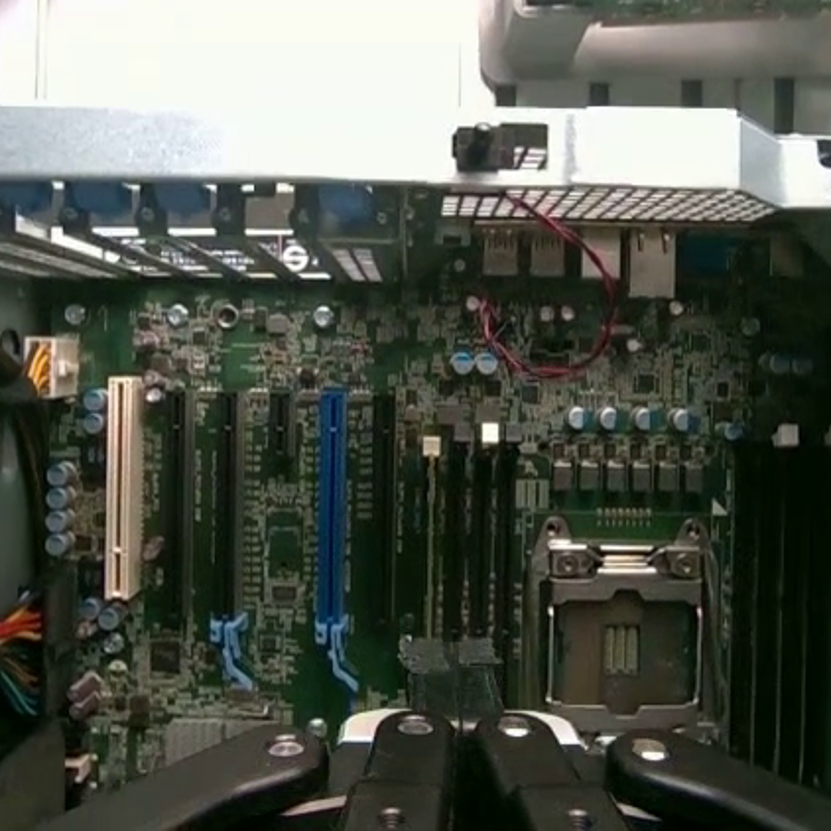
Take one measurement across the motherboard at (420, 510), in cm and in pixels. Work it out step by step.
Physical span ≈ 27.2 cm
Edge pixels: (49, 539), (731, 487)
Span in the image = √((731 - 49)² + (539 - 487)²) = 684 px
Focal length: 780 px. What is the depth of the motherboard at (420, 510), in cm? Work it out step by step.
Depth = focal length · physical span / span in the image = 780 · 27.2 / 684 = 31.0 cm
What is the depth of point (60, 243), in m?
0.230
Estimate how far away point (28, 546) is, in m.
0.312
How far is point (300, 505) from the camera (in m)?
0.312
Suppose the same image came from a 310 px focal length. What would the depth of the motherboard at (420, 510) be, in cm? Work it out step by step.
Depth = focal length · physical span / span in the image = 310 · 27.2 / 684 = 12.3 cm
